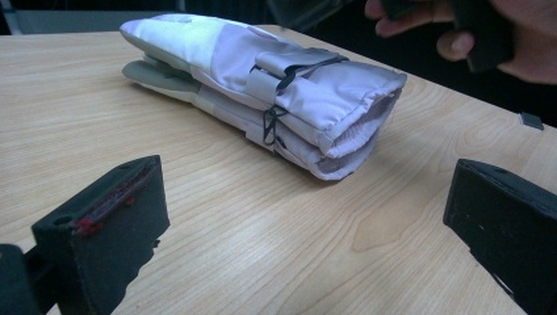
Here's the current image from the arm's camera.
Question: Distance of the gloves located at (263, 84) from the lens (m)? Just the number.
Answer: 0.186

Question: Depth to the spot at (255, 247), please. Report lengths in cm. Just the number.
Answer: 15.4

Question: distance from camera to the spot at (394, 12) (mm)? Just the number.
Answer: 191

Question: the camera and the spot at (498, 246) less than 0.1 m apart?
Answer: Yes.

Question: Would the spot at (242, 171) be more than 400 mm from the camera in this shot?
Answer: No.

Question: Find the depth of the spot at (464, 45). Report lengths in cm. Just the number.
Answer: 17.4

